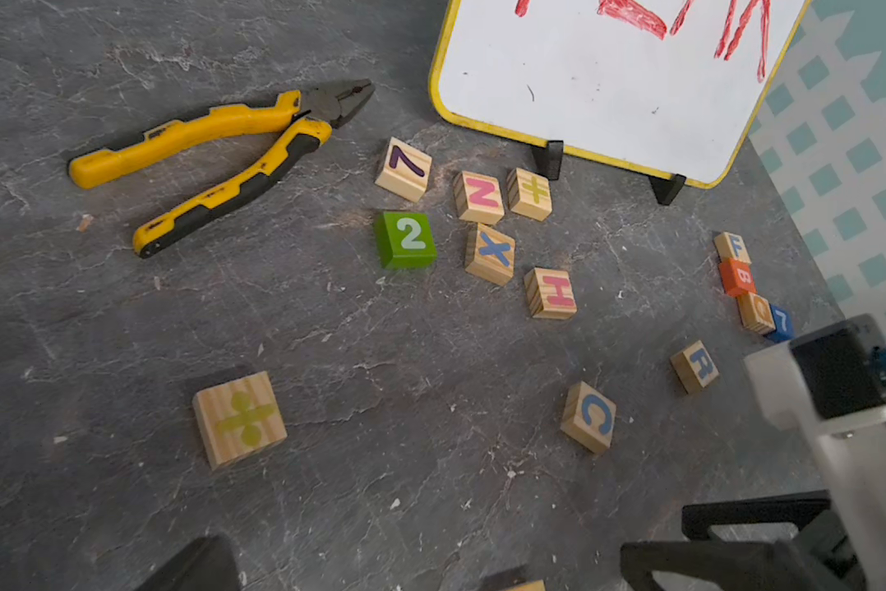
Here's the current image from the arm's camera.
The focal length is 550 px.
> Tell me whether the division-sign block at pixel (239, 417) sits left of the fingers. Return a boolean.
True
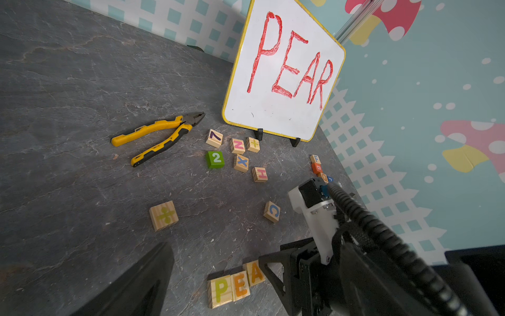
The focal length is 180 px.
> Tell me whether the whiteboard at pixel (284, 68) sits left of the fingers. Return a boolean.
False
